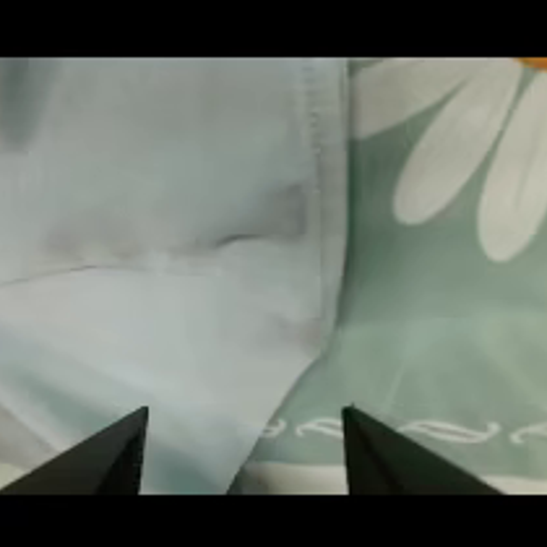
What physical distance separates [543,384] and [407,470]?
0.144 ft

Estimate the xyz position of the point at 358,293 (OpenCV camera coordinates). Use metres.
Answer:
(0.023, 0.005, 0.161)

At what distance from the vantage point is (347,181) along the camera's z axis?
5.63 inches

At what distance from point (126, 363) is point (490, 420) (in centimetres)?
12.6

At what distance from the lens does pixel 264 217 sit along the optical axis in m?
0.159

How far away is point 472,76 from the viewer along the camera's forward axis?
0.121m

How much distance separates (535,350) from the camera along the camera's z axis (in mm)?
153

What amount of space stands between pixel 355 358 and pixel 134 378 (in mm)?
91

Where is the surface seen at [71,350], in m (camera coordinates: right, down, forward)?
(-0.078, 0.030, 0.225)

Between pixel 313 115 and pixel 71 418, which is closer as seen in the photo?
pixel 313 115

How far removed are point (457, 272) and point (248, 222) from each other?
55 millimetres

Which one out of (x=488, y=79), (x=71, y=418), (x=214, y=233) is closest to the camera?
(x=488, y=79)

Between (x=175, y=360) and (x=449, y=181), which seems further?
(x=175, y=360)

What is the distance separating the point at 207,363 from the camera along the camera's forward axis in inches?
7.99

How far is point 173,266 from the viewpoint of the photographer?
0.595 feet

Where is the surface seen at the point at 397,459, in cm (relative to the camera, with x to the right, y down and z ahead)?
(3.2, 4.8, 15.2)

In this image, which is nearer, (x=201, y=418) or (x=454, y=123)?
(x=454, y=123)

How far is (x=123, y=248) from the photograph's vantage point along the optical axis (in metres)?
0.184

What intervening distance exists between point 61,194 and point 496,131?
12.2cm

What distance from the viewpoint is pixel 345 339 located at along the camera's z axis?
173 millimetres

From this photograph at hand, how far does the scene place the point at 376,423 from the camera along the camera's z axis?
18.0 cm

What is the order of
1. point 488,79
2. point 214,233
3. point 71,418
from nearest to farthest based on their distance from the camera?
1. point 488,79
2. point 214,233
3. point 71,418

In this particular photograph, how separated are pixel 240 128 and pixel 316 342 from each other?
0.220 feet
